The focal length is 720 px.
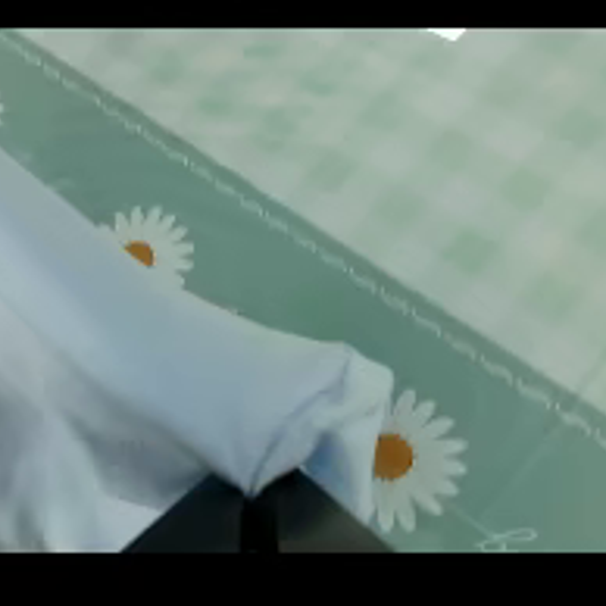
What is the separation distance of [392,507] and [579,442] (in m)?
0.15

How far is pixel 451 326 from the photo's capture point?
0.62 m

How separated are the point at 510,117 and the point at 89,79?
44.6 centimetres

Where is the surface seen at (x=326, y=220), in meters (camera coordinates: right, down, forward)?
(0.021, -0.077, 0.672)

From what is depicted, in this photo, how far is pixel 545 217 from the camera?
2.097ft

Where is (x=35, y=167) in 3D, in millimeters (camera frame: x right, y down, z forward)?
(-287, -147, 758)

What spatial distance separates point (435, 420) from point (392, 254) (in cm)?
15.3

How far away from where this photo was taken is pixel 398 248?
0.65m

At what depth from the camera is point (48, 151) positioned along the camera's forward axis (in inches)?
29.98

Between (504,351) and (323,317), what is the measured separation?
0.507 ft

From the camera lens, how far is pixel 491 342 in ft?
2.00

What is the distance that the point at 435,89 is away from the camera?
0.71 meters

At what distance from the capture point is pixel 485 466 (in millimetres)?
575

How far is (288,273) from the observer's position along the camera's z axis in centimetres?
66.0

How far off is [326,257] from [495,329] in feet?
0.52

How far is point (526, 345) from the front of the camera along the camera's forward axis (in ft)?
1.98

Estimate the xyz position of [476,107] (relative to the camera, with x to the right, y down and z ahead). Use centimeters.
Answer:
(16.1, -18.2, 69.2)

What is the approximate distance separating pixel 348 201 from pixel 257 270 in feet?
0.35
